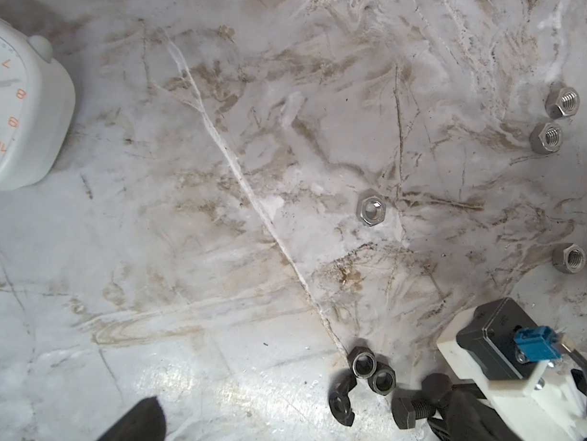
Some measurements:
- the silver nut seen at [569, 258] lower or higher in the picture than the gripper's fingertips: higher
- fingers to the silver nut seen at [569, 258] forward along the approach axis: 20cm
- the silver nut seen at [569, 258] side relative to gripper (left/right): right
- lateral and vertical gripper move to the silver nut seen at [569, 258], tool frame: right 25cm, down 7cm
